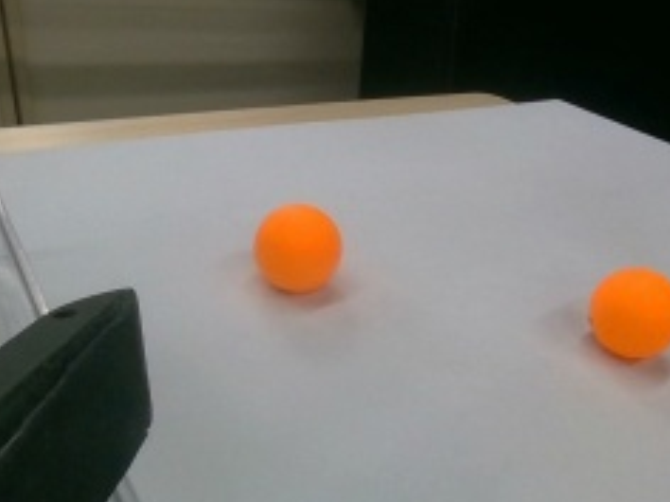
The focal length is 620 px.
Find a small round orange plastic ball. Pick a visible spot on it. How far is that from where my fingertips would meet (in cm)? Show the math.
Where the fingertips would meet: pixel (427, 313), depth ≈ 11.4 cm
Small round orange plastic ball: pixel (637, 307), depth ≈ 25.7 cm
Ahead = object depth - fingertip depth = 25.7 - 11.4 = 14.3 cm
Right of the fingertips ≈ 10.0 cm
Down from the fingertips ≈ 0.7 cm
Total distance = √(ahead² + right² + down²) = √(14.3² + 10.0² + 0.7²) = 17.5 cm
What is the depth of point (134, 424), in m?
0.08
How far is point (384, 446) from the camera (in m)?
0.21
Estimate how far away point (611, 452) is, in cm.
22.7
